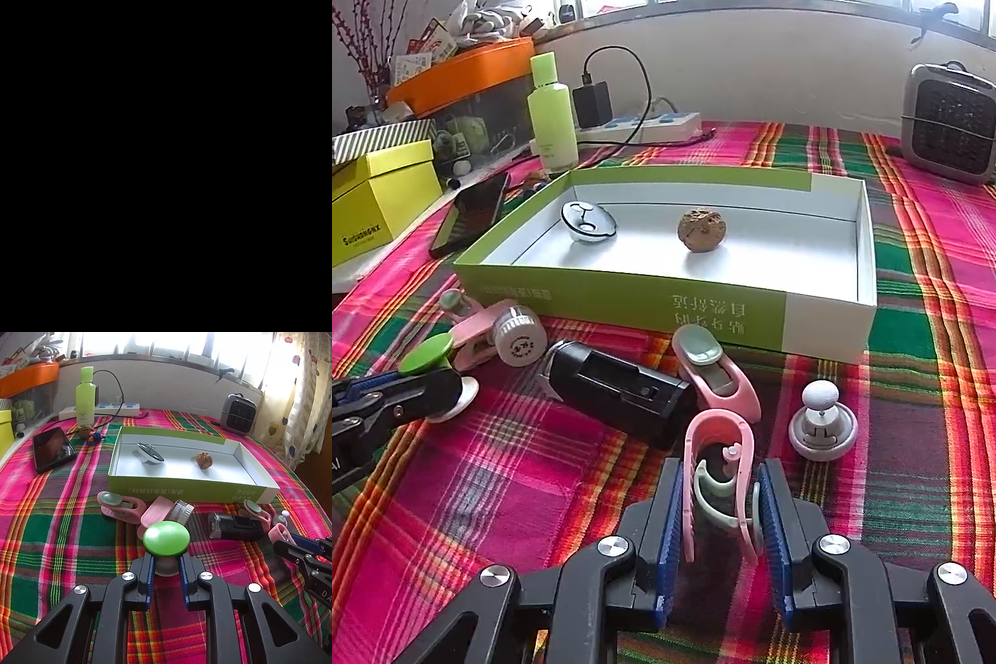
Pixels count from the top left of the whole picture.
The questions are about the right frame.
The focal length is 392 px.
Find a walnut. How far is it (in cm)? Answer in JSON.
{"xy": [700, 230], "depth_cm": 22.5}
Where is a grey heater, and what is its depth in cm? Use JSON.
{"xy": [953, 122], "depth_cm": 29.9}
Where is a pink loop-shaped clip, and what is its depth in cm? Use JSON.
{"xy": [721, 475], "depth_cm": 11.6}
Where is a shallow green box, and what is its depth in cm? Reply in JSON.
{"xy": [619, 300], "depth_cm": 18.3}
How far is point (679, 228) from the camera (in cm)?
23.1
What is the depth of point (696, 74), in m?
0.513
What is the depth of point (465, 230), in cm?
29.9
